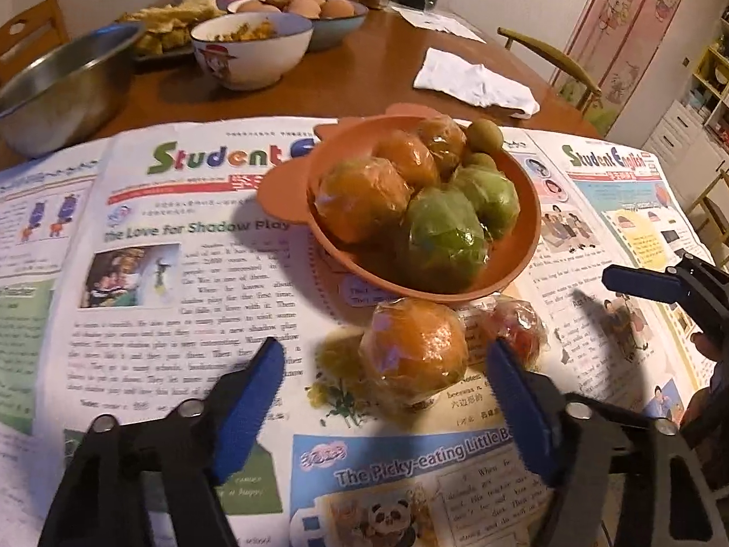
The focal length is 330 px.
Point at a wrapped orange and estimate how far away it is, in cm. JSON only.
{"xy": [412, 348], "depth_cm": 10.9}
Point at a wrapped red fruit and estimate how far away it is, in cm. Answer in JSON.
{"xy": [513, 329], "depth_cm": 13.9}
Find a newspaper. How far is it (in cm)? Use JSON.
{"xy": [168, 294], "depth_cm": 13.4}
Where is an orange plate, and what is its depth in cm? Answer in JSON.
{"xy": [524, 235], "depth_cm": 18.3}
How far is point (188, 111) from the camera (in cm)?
22.6
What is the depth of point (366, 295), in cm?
16.0
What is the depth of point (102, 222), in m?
0.146
